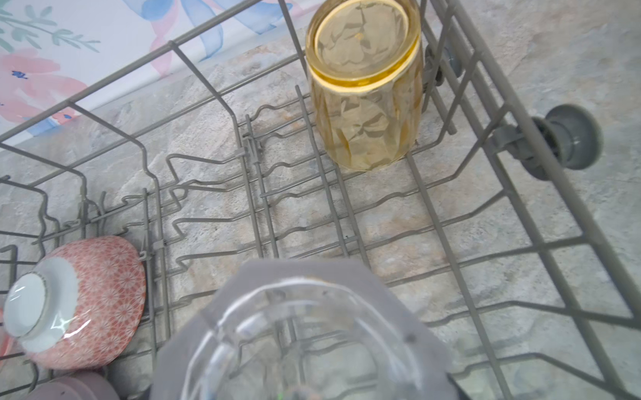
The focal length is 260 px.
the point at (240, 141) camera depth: 254mm
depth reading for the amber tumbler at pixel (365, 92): 141mm
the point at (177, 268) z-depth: 239mm
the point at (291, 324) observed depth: 65mm
